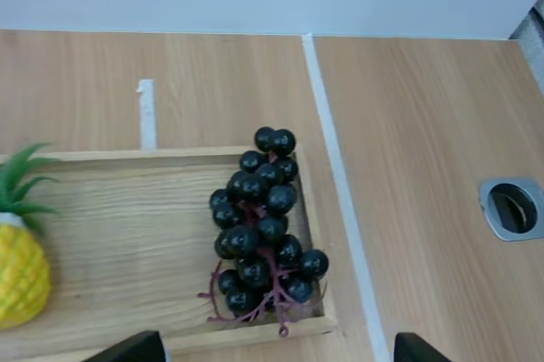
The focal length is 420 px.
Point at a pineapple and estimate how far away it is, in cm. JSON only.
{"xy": [17, 286], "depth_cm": 24.3}
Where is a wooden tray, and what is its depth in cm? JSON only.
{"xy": [130, 239], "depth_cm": 31.5}
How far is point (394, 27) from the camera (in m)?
0.46
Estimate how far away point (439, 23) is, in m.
0.47
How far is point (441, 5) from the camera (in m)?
0.44
